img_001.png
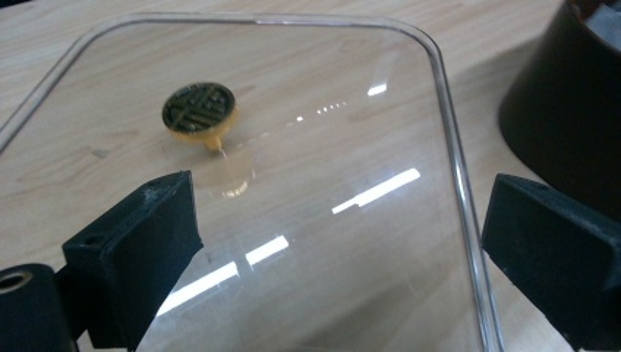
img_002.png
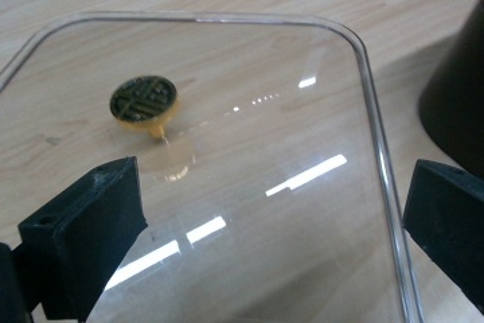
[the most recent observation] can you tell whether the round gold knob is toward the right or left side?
left
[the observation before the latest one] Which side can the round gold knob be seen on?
left
